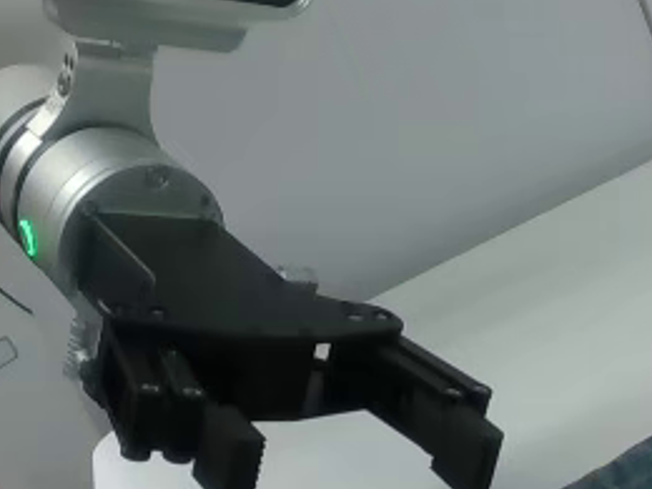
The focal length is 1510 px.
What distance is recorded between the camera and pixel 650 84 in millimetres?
869

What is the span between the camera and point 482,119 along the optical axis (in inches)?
33.85

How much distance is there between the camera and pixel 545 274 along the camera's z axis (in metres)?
0.778

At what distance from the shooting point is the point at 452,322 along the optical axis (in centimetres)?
77.5

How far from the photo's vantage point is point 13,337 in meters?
1.525

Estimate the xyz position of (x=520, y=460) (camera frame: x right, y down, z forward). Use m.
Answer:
(0.077, 0.085, 0.602)

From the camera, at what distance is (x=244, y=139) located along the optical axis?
84.1 cm

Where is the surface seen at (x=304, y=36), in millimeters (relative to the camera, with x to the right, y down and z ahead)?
(-12, -114, 828)

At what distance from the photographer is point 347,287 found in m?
0.878

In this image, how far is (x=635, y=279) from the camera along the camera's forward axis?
722 mm

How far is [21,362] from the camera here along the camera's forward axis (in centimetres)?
153.6

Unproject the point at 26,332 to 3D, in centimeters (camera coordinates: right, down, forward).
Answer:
(-30.0, 8.8, 152.4)
